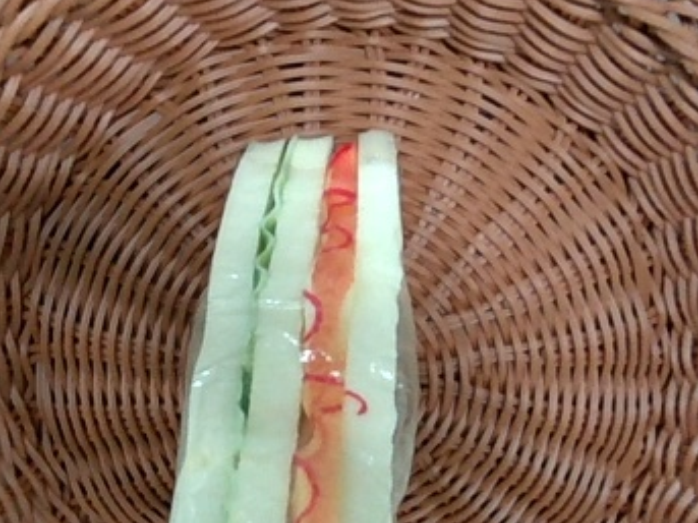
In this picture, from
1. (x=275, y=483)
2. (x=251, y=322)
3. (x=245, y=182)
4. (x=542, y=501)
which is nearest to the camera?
(x=275, y=483)

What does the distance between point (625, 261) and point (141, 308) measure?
0.160 meters

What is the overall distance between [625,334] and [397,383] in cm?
10.7

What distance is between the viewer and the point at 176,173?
10.10 inches

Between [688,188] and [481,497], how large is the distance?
0.399 ft

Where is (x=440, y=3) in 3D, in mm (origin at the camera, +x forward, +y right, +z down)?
(233, 26, -75)

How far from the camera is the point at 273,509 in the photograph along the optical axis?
16.8 cm

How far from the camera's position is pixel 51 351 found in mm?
266

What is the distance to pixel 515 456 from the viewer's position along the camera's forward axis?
26.8 cm

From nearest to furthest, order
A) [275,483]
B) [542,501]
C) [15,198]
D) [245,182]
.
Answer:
1. [275,483]
2. [245,182]
3. [15,198]
4. [542,501]

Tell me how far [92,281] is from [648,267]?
0.184m

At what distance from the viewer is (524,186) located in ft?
0.837

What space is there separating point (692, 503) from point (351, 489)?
138 mm

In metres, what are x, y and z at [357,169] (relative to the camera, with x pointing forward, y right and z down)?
(0.222, 0.002, -0.025)

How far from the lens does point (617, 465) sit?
0.269 m

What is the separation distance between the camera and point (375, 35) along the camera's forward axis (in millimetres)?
251

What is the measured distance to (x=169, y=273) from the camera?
26.0cm

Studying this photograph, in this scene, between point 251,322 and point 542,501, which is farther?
point 542,501

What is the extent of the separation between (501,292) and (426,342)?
30 mm

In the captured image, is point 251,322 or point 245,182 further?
point 245,182

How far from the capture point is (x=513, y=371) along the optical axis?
26.2cm

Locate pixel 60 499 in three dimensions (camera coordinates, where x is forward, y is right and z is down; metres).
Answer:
(0.273, -0.103, 0.084)

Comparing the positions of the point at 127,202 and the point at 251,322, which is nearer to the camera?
the point at 251,322
